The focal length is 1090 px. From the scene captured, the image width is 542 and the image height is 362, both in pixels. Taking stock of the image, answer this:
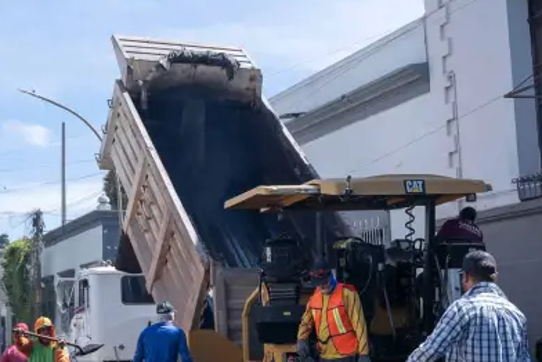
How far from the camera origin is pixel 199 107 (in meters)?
13.3

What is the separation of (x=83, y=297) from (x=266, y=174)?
4.56 meters

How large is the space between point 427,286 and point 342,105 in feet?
32.1

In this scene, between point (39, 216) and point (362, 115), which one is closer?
point (362, 115)

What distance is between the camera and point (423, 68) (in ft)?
54.7

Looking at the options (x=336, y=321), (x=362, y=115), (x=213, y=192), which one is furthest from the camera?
(x=362, y=115)

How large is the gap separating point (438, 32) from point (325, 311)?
812cm

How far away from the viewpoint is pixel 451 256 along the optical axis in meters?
9.67

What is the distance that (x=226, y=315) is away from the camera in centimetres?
1081

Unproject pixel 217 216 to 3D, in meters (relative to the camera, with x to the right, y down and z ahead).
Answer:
(-0.60, 0.40, 12.37)

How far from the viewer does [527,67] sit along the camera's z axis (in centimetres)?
1454

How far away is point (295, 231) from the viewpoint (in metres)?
12.3

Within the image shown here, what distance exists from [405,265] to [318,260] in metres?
1.20

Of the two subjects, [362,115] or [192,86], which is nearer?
[192,86]

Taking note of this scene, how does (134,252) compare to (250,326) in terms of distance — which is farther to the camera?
(134,252)

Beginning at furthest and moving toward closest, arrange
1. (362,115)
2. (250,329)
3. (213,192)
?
(362,115) → (213,192) → (250,329)

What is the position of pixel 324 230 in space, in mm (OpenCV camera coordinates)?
(584, 539, 11990)

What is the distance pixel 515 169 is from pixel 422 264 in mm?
4926

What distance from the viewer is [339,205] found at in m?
10.3

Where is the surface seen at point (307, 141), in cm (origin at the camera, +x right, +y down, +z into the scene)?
(69, -74, 2080)

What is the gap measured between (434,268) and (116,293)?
7.21 m

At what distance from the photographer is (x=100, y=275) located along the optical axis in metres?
15.9

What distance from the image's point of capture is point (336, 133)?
19.7m
